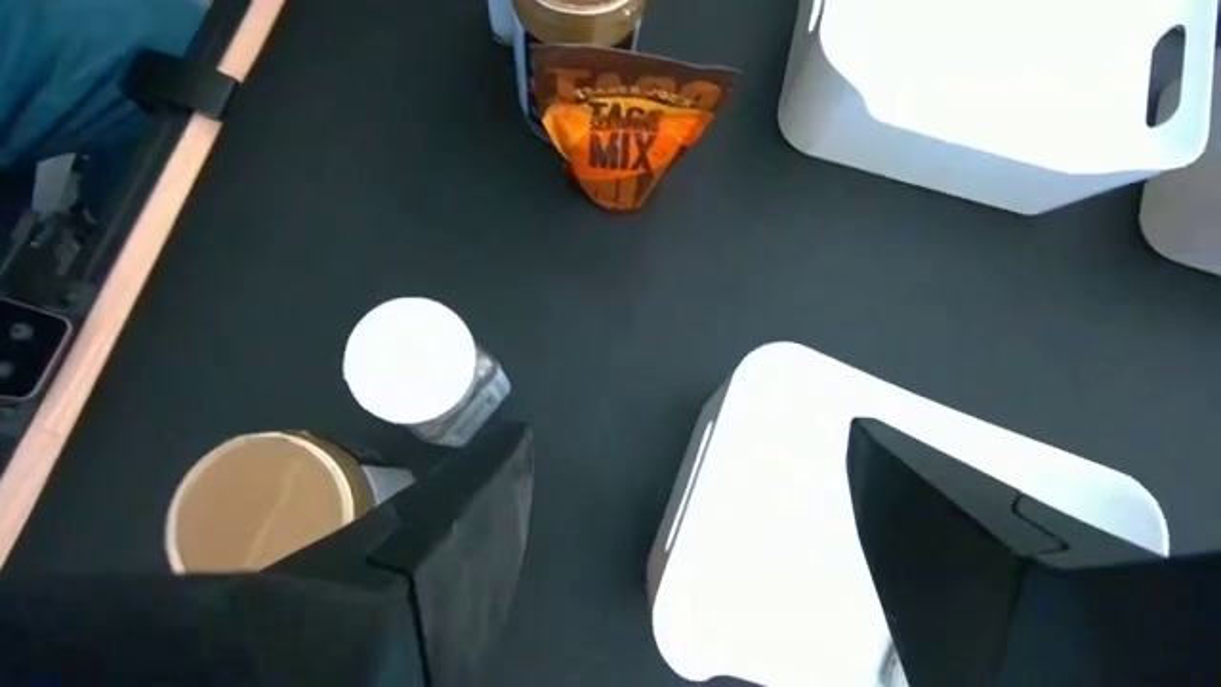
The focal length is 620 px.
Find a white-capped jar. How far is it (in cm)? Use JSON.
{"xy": [407, 359], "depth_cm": 21.1}
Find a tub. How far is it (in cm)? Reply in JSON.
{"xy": [258, 500], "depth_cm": 19.1}
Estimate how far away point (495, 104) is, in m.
0.349
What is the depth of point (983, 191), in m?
0.352
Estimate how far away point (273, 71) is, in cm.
34.2
